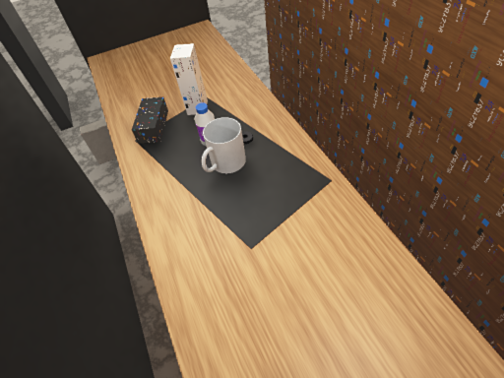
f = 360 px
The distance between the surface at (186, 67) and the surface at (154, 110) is 16cm.
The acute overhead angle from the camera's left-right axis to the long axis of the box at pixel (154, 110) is 89°.
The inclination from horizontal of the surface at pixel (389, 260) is 0°.
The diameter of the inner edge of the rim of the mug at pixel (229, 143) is 9cm.
